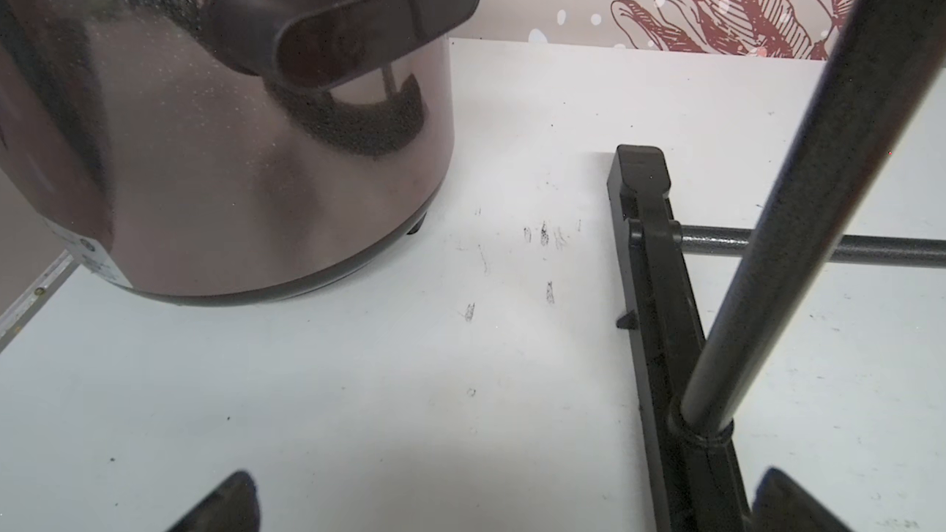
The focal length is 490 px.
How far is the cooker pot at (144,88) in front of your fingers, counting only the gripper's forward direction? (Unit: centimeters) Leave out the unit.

7.5

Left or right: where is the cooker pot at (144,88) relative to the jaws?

left

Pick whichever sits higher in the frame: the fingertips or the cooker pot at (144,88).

the cooker pot at (144,88)

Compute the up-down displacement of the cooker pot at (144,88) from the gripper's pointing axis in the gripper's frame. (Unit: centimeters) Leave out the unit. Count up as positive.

5.5

